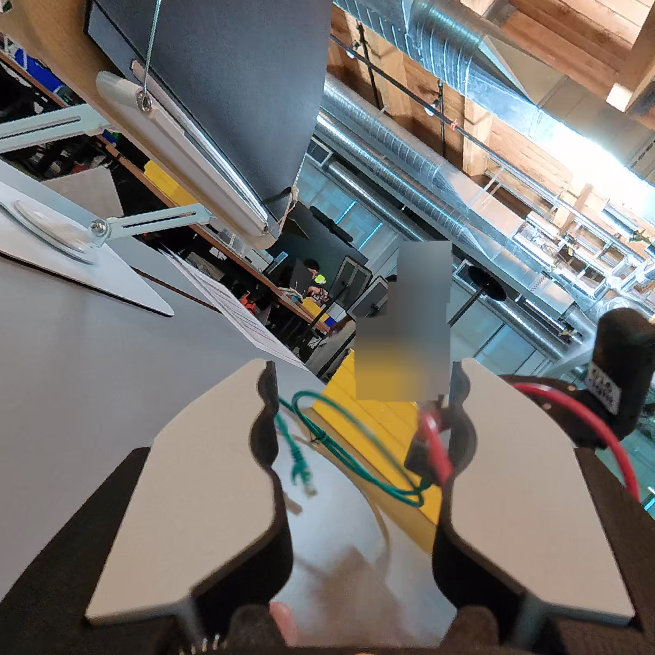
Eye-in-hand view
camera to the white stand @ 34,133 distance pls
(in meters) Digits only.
0.359
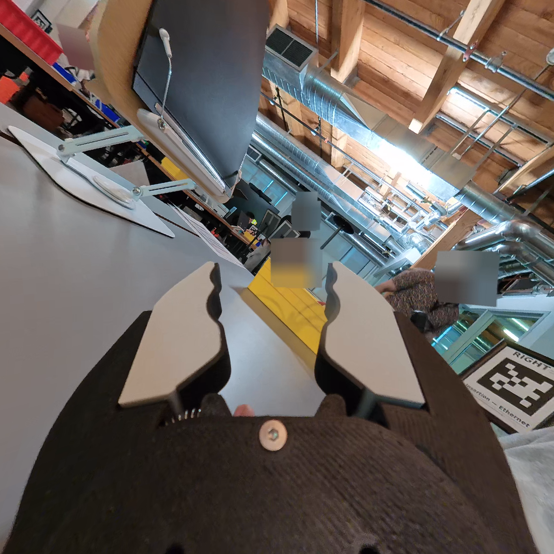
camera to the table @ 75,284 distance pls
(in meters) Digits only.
0.172
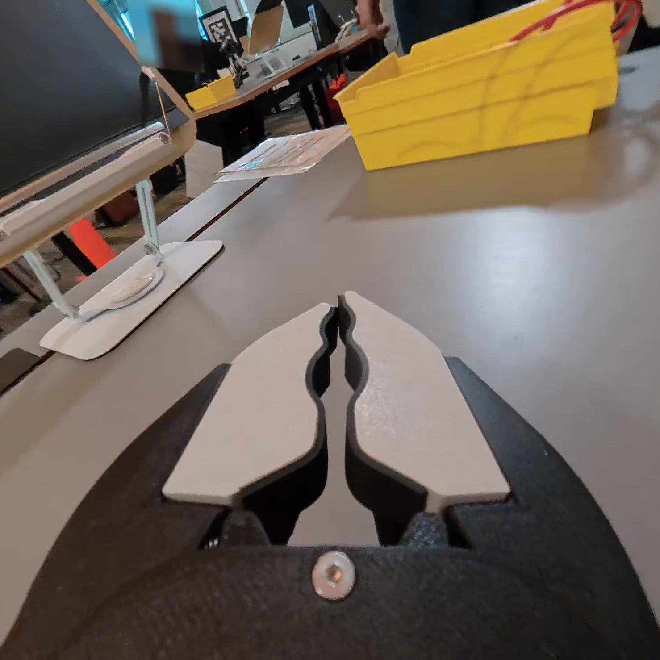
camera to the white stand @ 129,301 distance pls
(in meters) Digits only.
0.453
